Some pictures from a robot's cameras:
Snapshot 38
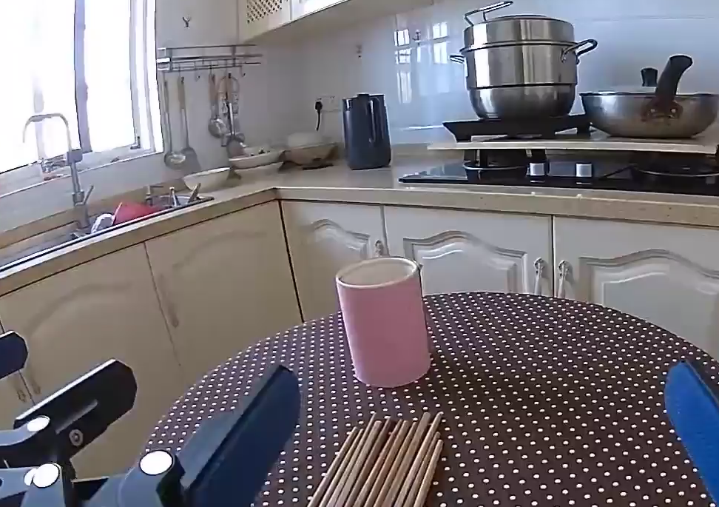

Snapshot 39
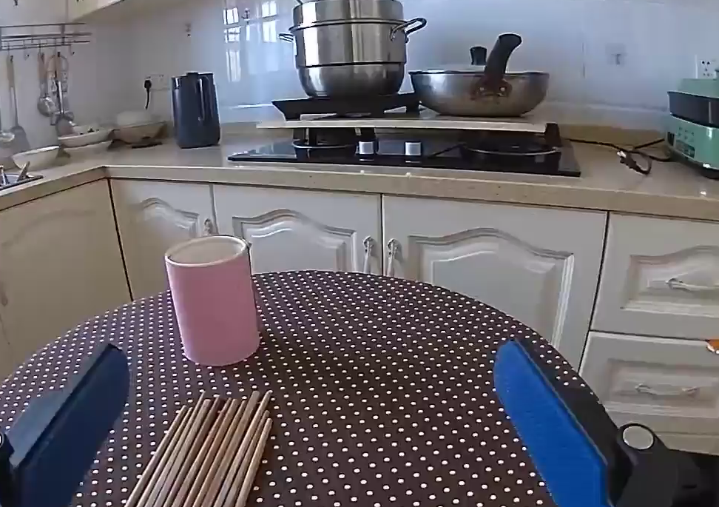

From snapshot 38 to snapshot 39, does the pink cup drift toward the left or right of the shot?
left
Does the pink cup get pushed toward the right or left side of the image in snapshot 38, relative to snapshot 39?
right
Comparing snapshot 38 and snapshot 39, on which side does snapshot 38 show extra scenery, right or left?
left
